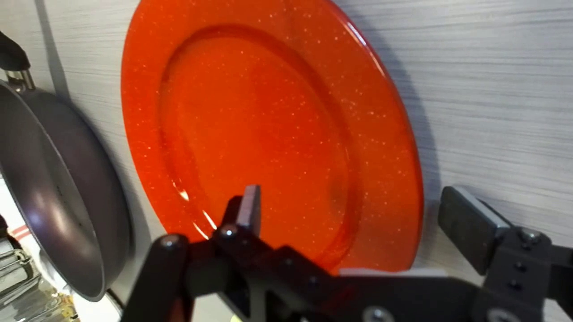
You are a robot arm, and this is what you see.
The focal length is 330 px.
Operator: Is point (x=256, y=188) or point (x=359, y=297) the nearer one? Use a full sentence.
Robot: In this photo, of point (x=256, y=188) and point (x=359, y=297), the one closer to the camera is point (x=359, y=297).
Operator: How far is point (x=558, y=157) from where the picture was taken? Round it. Use a full sentence.
Robot: The distance between the lens and point (x=558, y=157) is 0.13 meters.
Operator: Need depth of point (x=479, y=105) from the camera. Round it. Use a full sentence.
Robot: The photo places point (x=479, y=105) at a depth of 0.14 meters.
Operator: Camera distance of point (x=262, y=242)? Round it. Use a full sentence.
Robot: Seen from the camera, point (x=262, y=242) lies at a depth of 0.11 meters.
Operator: In this picture, how far from the camera is point (x=174, y=142)? Round it. Use a full sentence.
Robot: The range from the camera to point (x=174, y=142) is 0.29 meters.
